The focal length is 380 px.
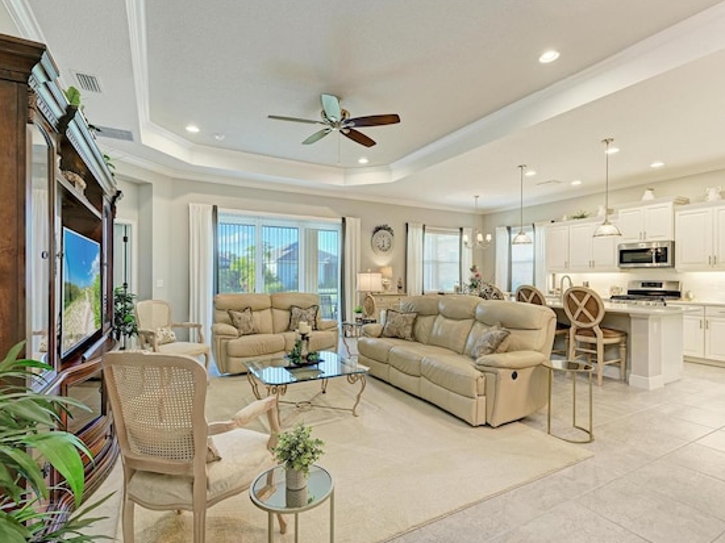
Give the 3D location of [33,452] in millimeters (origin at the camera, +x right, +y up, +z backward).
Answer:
(-1204, -664, -1350)

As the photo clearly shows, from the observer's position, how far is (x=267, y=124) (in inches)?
186

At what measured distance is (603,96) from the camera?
3468 millimetres

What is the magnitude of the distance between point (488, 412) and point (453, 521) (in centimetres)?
134

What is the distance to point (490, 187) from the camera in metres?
7.05

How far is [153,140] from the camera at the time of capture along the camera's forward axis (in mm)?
4808

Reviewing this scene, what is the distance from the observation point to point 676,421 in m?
3.39

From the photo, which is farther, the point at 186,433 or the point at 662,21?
the point at 662,21

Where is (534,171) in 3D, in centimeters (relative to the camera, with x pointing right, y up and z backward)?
(267, 155, -597)

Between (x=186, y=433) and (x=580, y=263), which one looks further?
(x=580, y=263)

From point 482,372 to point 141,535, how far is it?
2600 millimetres

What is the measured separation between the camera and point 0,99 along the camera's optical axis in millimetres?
1439

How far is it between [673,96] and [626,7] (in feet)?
4.21

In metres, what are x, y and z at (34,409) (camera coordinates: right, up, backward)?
(-0.65, -0.28, -0.74)

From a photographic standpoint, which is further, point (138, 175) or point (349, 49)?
point (138, 175)

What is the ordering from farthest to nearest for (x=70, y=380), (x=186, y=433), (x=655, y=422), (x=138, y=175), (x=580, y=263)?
(x=580, y=263) → (x=138, y=175) → (x=655, y=422) → (x=70, y=380) → (x=186, y=433)

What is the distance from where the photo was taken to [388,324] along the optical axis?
4.90m

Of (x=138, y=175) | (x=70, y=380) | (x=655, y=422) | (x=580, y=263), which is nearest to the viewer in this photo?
(x=70, y=380)

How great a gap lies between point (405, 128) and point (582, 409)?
12.1 feet

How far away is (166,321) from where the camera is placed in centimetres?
489

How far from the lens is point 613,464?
2.61m

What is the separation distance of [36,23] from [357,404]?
3706 millimetres

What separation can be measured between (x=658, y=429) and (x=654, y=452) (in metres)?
0.56
